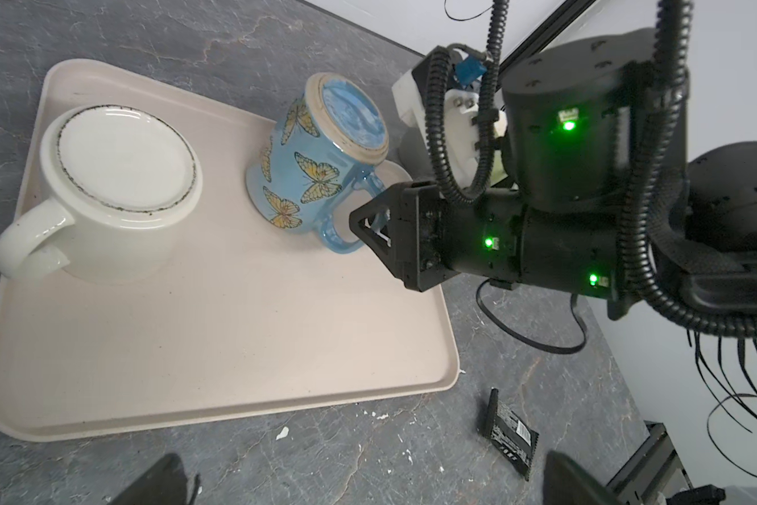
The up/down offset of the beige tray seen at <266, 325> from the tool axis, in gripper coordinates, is 0.105 m down.
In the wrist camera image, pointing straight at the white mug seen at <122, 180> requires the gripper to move up.
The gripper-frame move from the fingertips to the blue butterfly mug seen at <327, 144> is 0.027 m to the left, 0.026 m up and 0.231 m forward.
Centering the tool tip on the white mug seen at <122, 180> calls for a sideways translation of 0.136 m to the left.
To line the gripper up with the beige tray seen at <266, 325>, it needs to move 0.081 m to the left.
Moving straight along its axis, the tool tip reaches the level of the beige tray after 0.198 m.
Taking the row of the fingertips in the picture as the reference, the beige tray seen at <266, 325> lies above it.
